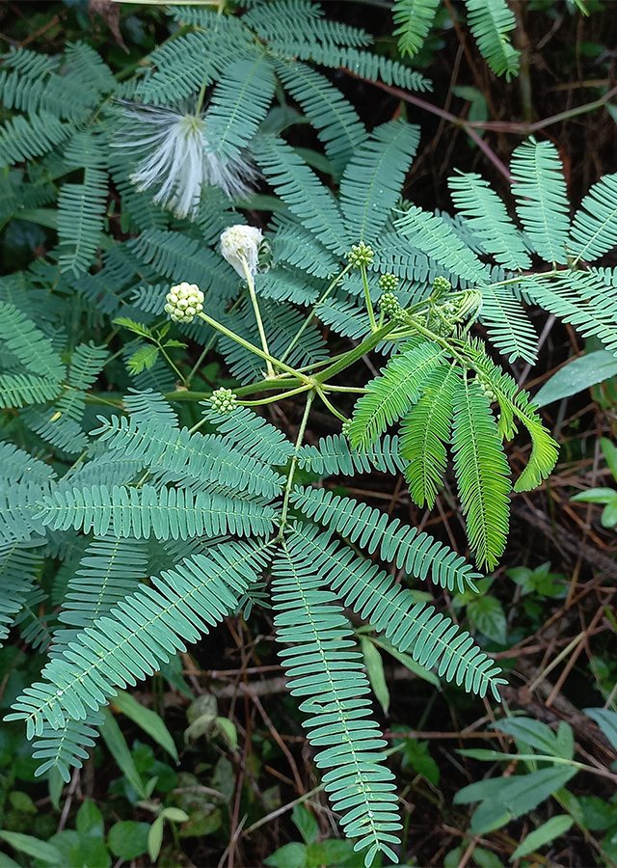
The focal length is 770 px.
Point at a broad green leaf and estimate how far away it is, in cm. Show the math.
Position in the image: (120, 751)
Edges: (101, 709), (143, 798)
Size in pixels = √((143 - 101)² + (798 - 709)²) = 98 px
Real size ≈ 3.6 cm
Distance from the camera = focal length · real size / size in pixels = 770 · 3.6 / 98 = 28.3 cm
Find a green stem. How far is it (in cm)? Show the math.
Position in the image: (295, 461)
Edges: (280, 538), (310, 392)
Size in pixels = √((310 - 280)² + (538 - 392)²) = 149 px
Real size ≈ 4.2 cm
Distance from the camera = focal length · real size / size in pixels = 770 · 4.2 / 149 = 21.7 cm
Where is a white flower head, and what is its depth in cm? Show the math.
Position in the image: (179, 157)
Edges: (124, 118), (245, 197)
Size in pixels = √((245 - 124)² + (197 - 118)²) = 145 px
Real size ≈ 5.4 cm
Distance from the camera = focal length · real size / size in pixels = 770 · 5.4 / 145 = 28.7 cm
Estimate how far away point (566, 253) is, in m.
0.222
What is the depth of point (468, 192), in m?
0.226
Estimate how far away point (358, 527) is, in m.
0.210
